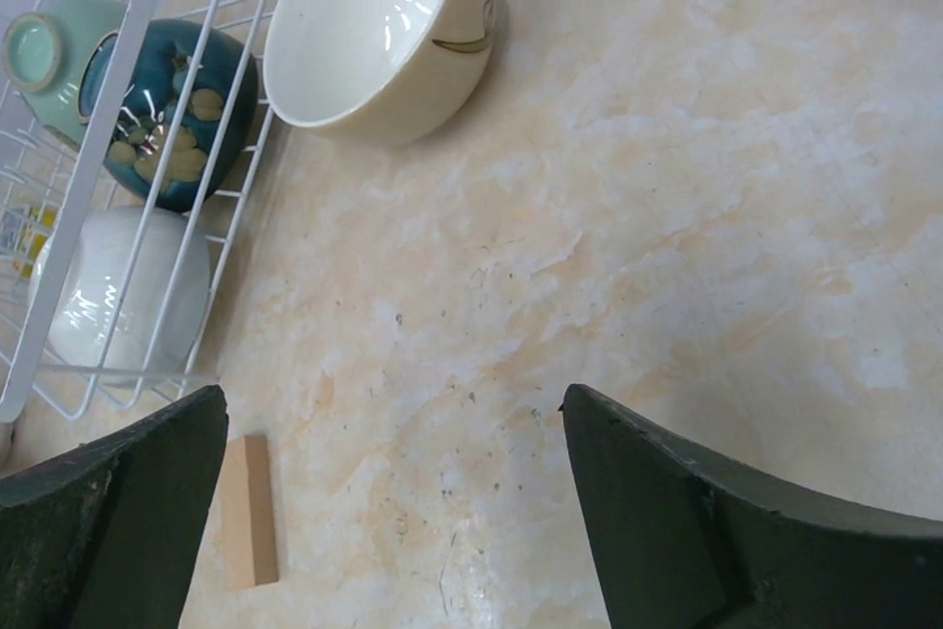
[INFO] lateral correction for the mint green bowl seen at (53, 39): left
[INFO] the dark blue bowl seen at (146, 118) sideways distance from gripper: left: 5.6 inches
[INFO] the wooden block seen at (245, 471) left/right of gripper: left
[INFO] fingertips to the white bowl seen at (373, 62): 8.6 inches
[INFO] forward reach from fingertips to the mint green bowl seen at (53, 39): 12.2 inches
